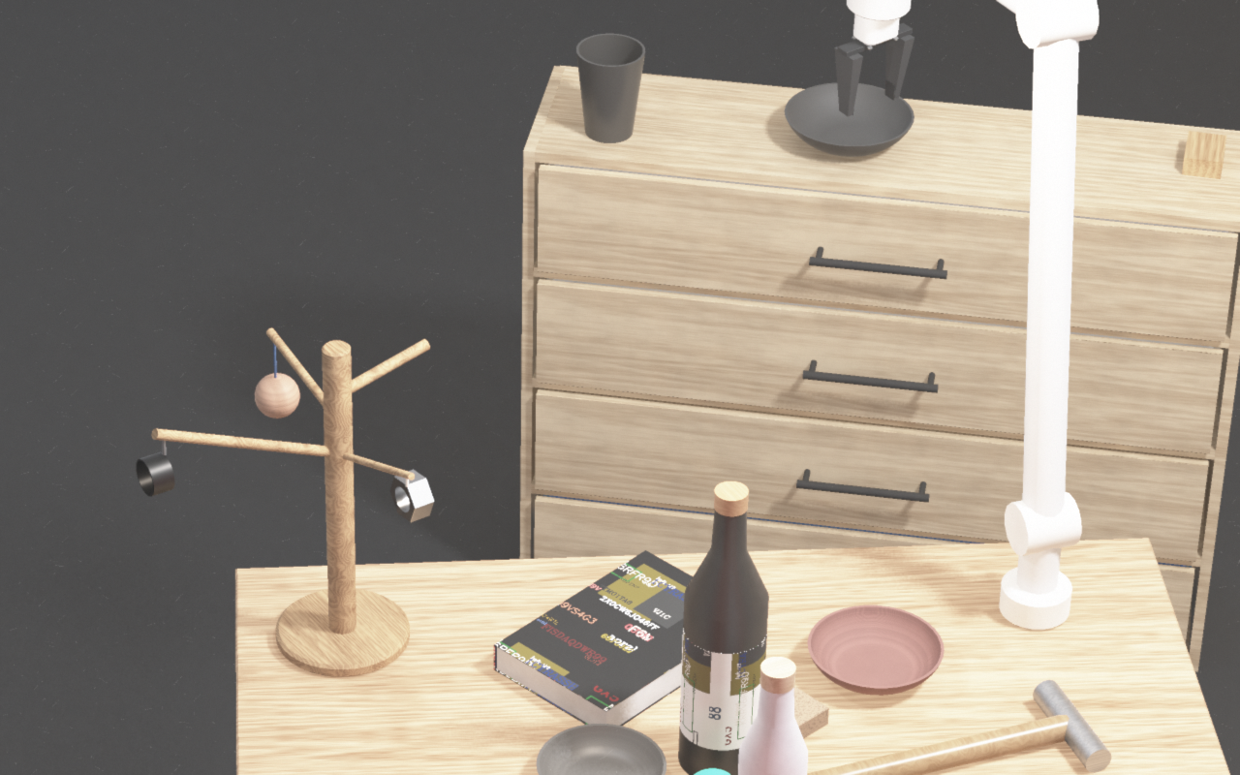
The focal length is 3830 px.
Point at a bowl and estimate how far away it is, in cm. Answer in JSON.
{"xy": [875, 649], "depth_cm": 367.0}
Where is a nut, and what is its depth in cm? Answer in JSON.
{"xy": [412, 497], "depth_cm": 345.1}
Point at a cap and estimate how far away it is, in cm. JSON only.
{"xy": [155, 474], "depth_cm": 342.0}
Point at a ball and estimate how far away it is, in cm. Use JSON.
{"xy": [277, 395], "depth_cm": 361.6}
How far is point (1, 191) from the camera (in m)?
5.896
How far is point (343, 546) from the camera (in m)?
3.599
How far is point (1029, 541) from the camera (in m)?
3.645
